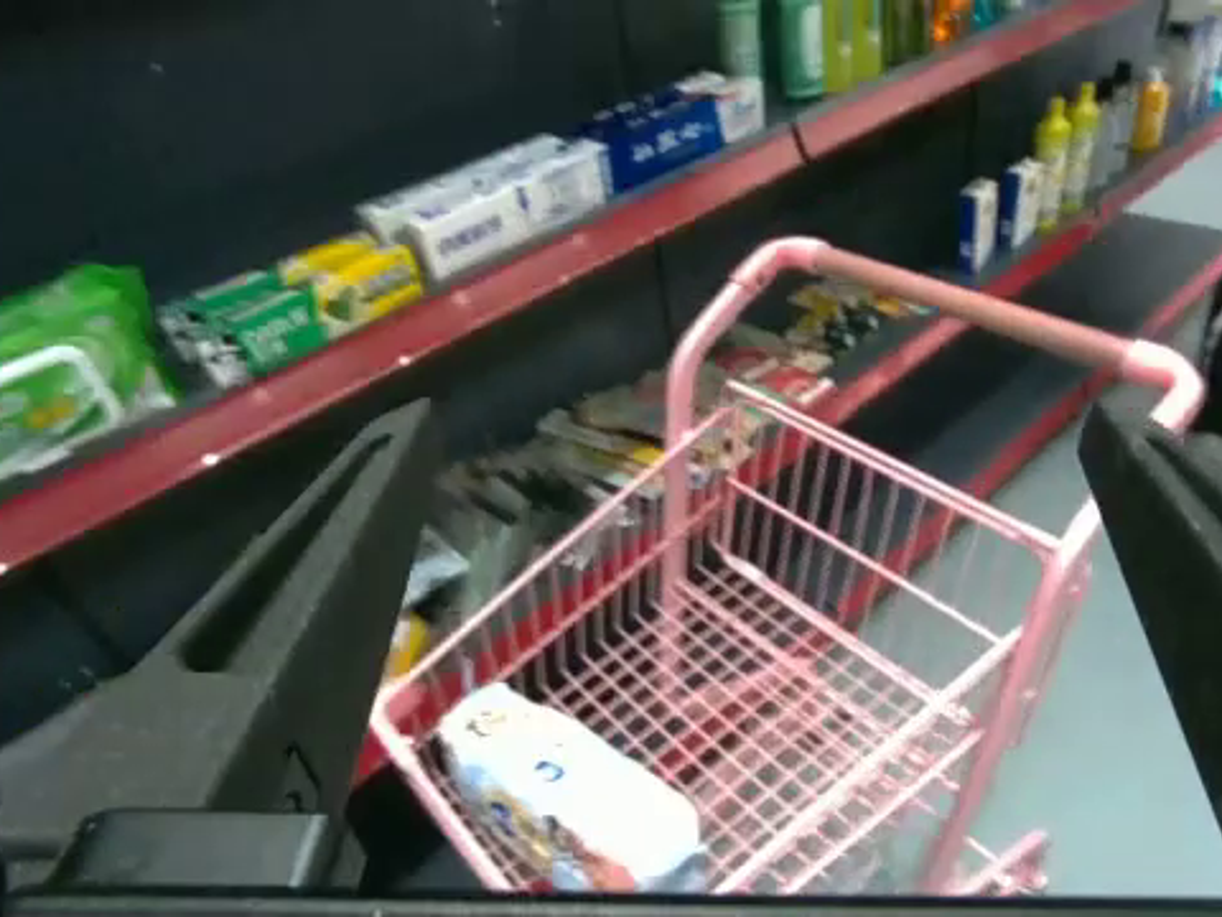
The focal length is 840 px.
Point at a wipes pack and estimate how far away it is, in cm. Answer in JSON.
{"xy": [602, 826], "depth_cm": 56.5}
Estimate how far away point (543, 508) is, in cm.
102.8
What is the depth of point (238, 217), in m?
0.89
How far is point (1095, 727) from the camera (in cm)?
129.0
